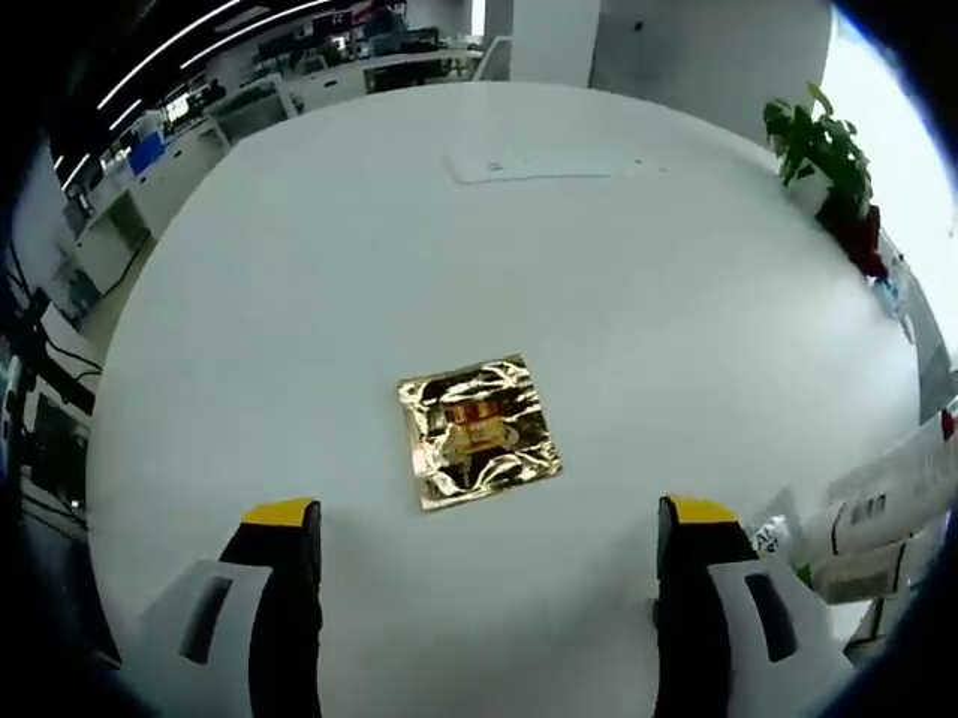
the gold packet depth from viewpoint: 5.5 in.
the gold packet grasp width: 2.5 in.
